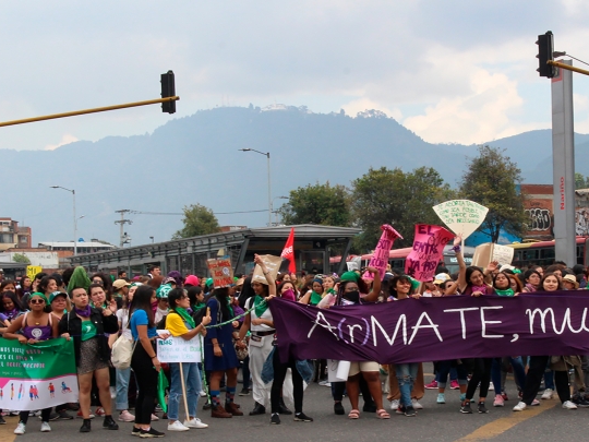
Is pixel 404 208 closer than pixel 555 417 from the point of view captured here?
No

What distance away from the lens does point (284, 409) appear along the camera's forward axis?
11004 mm

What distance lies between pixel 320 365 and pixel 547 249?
21526 millimetres

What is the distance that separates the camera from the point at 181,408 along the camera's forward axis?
37.7 ft

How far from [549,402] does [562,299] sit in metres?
1.39

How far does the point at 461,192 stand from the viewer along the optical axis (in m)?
56.0

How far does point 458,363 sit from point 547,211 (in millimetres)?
64947

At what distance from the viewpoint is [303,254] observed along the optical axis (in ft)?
89.3

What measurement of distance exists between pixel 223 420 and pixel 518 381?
3.67 m

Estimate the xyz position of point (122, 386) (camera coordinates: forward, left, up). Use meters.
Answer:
(11.22, 2.10, -2.03)

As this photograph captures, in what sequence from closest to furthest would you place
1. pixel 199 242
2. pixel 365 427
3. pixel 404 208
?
pixel 365 427, pixel 199 242, pixel 404 208

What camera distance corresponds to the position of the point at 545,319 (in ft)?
34.9

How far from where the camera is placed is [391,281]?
36.3ft

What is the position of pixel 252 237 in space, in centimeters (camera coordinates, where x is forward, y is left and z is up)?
(2525, 116, -45)

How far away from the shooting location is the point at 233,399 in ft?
40.4

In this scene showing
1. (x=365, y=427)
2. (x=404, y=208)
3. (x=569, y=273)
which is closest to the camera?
(x=365, y=427)

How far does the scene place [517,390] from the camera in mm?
12146

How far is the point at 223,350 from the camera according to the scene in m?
11.2

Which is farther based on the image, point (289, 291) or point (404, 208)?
point (404, 208)

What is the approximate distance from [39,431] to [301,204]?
5474 cm

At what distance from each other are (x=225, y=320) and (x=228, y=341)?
0.26 meters

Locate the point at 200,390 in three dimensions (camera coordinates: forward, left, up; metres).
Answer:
(10.39, 1.07, -1.93)

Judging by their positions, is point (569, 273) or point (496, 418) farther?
point (569, 273)
